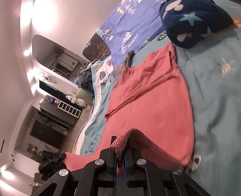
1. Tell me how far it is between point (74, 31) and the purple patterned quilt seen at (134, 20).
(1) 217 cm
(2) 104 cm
2
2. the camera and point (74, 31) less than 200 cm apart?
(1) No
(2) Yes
2
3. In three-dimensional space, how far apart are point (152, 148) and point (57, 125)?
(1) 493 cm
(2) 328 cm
1
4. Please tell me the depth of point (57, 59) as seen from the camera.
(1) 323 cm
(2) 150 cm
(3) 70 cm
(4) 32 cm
1
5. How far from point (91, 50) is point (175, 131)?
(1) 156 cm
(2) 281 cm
1
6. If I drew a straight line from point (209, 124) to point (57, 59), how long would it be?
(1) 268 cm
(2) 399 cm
2
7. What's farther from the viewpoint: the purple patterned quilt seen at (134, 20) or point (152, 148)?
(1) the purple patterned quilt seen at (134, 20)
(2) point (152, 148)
1
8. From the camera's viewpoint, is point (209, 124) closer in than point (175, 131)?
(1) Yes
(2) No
1
